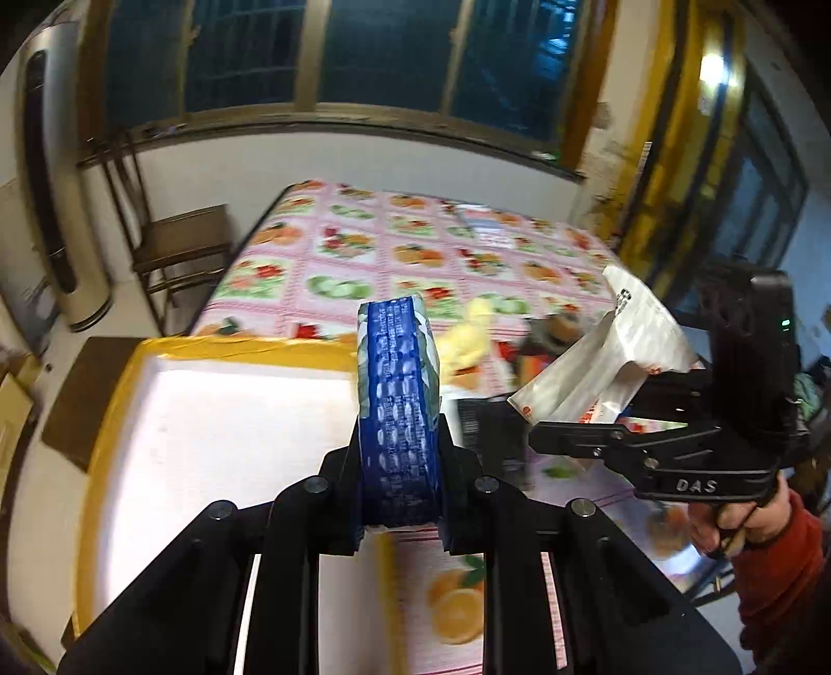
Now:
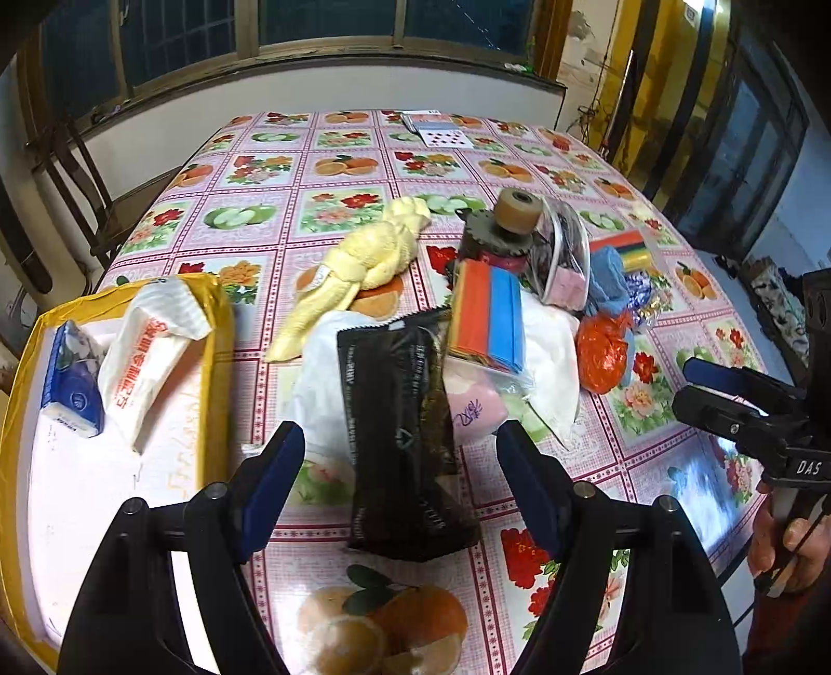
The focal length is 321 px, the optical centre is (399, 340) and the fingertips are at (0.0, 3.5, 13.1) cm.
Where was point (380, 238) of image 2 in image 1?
[474, 335]
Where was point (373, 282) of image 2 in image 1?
[466, 365]
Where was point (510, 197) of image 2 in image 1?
[563, 318]
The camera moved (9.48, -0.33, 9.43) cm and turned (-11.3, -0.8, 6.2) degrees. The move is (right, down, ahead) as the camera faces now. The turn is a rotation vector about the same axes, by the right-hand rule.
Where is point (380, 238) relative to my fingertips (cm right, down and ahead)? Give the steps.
In image 1: (474, 335)
Lens distortion: small
With the camera's turn undone = (474, 335) rotated by (11.3, 0.8, -6.2) degrees = (476, 262)
Shift in x = 476 - 380 = 96 px
Pixels from centre = 476 - 399 = 77 px
Depth = (focal length * move right - pixels from centre * move ahead) / shift = (321 * 9.48 - 77 * 9.43) / 96 = (3043.08 - 726.11) / 96 = 2316.97 / 96 = 24.1 cm
Right of the camera: about -1.5 cm
Down from the camera: about -8.0 cm
Offset = (right, down, depth) - fingertips = (-1.5, -8.0, 24.1) - (0.0, 3.5, 13.1) = (-1.5, -11.5, 11.0) cm
Between the fingers? no
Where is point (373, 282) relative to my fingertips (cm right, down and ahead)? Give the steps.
In image 1: (466, 365)
Lens distortion: small
With the camera's turn undone = (466, 365) rotated by (11.3, 0.8, -6.2) degrees = (470, 294)
Shift in x = 470 - 373 = 97 px
Pixels from centre = 470 - 399 = 71 px
Depth = (focal length * move right - pixels from centre * move ahead) / shift = (321 * 9.48 - 71 * 9.43) / 97 = (3043.08 - 669.53) / 97 = 2373.55 / 97 = 24.5 cm
Right of the camera = (x - centre x) * depth / focal length = (373 - 399) * 24.5 / 321 = -2.0 cm
Down from the camera = (y - centre y) * depth / focal length = (282 - 340) * 24.5 / 321 = -4.4 cm
Offset = (right, down, depth) - fingertips = (-2.0, -4.4, 24.5) - (0.0, 3.5, 13.1) = (-2.0, -7.9, 11.4) cm
Between the fingers? no
